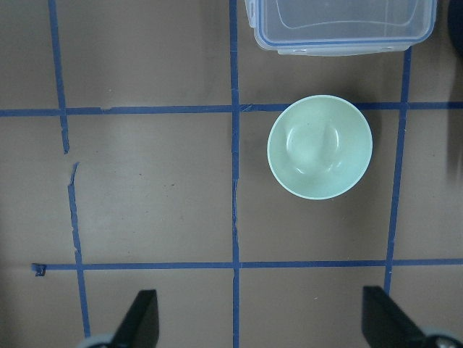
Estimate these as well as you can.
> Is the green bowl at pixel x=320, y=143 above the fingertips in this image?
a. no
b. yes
b
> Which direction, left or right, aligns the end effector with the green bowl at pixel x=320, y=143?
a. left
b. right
b
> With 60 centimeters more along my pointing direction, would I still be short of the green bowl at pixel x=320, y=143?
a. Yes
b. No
b
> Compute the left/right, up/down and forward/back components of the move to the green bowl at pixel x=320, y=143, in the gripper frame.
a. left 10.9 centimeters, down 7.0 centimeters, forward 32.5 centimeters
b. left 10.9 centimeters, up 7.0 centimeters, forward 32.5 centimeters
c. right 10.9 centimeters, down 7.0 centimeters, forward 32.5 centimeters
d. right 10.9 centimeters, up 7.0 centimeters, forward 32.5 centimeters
d
